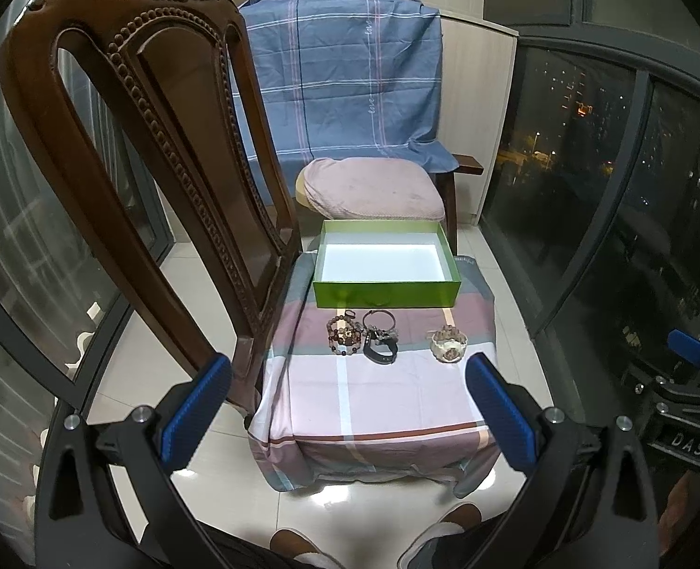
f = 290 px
Would you say the cloth-covered worktop seen at 394,396 or the open green box seen at 386,298 is farther from the camera? the open green box
Of the two, the point at 112,366 and the dark wristband seen at 382,348, which is closest to the camera? the dark wristband seen at 382,348
Does the gap between the lens and the pale watch seen at 449,342 exceed 0.6 m? Reply YES or NO. NO
How far back from the lens is the point at 500,123 (m)? about 1.077 m
Range to the point at 410,386 (m)? about 0.437 m
How far into the scene is the point at 432,133, counting from the camera (m)? about 1.104 m
Is the point at 513,286 or the point at 492,485 the nearer one? the point at 492,485
